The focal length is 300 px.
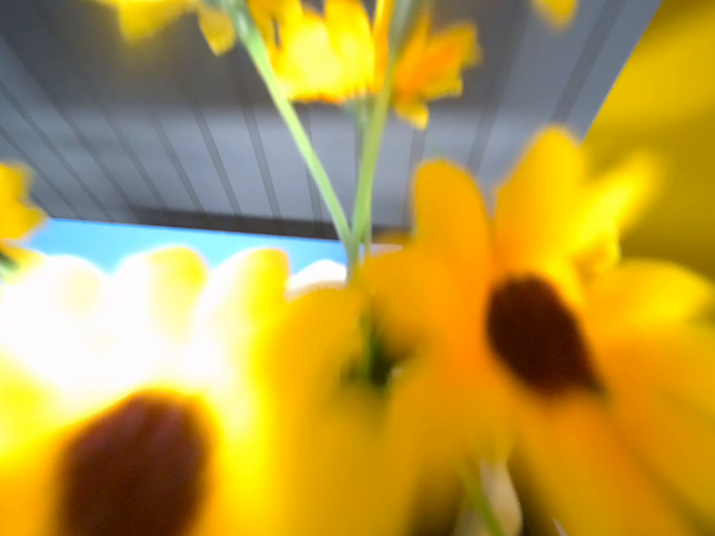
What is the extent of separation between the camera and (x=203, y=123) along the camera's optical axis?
13.01 inches

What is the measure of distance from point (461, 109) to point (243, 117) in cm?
22.6

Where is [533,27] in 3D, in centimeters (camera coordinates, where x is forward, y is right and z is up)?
(23.5, 13.6, 17.4)

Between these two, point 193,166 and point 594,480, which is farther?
point 193,166

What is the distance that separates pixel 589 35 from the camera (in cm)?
23.4

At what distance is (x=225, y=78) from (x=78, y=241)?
19.1 cm

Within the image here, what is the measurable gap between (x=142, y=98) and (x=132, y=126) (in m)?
0.044

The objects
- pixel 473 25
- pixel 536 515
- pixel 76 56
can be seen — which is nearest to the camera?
pixel 536 515

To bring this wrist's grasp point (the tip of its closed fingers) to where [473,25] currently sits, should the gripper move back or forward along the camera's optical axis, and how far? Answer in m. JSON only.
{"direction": "forward", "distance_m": 0.142}

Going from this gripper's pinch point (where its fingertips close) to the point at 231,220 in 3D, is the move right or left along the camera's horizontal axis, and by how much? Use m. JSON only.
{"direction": "left", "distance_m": 0.186}

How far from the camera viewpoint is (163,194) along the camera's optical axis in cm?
41.6

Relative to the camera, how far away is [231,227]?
448 millimetres

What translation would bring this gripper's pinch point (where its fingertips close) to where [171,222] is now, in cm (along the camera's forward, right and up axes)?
(36.3, -28.9, 11.6)

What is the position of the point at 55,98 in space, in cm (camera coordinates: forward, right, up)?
(33.1, -34.9, 18.3)

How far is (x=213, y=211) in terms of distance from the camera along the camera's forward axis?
1.409ft

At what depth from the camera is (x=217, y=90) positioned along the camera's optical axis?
0.302 meters

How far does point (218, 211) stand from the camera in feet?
1.405

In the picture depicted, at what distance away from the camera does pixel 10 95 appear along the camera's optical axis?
0.341 meters

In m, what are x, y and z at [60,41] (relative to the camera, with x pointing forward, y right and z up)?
(0.286, -0.296, 0.211)

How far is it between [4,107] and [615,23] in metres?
0.646

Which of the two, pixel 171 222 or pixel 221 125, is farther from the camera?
pixel 171 222

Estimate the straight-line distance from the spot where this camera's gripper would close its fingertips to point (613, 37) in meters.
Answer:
0.322

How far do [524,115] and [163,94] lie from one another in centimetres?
36.6

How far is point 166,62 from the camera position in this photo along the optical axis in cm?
28.7

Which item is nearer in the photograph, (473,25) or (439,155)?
(473,25)

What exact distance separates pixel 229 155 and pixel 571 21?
1.129 ft

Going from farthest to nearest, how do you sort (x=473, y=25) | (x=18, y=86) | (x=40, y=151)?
(x=40, y=151)
(x=18, y=86)
(x=473, y=25)
